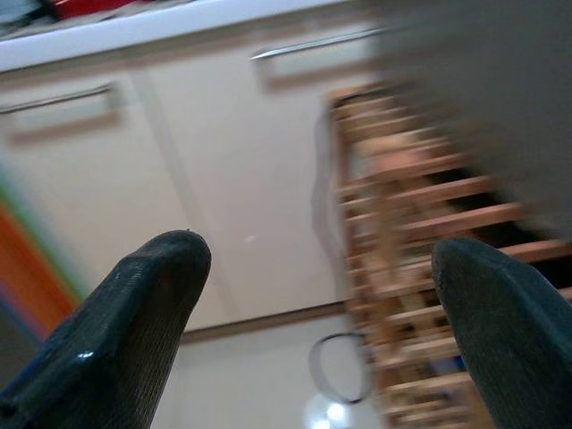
Work out how far the surface at (311, 20) is from the camera's viewpoint. Use millimetres.
546

How far off is the surface at (114, 31) from whoever took this picture in millimetres?
536

Is it the surface at (440, 192) or the surface at (325, 397) that's farther from the camera?
surface at (325, 397)

distance camera the surface at (281, 327)
Use millimetres.
986

Could you check which is nearer to the camera, the surface at (346, 409) or the surface at (477, 312)?
surface at (477, 312)

Estimate the real-world distance between the surface at (281, 327) and the surface at (346, 409). Use millimetres.
268

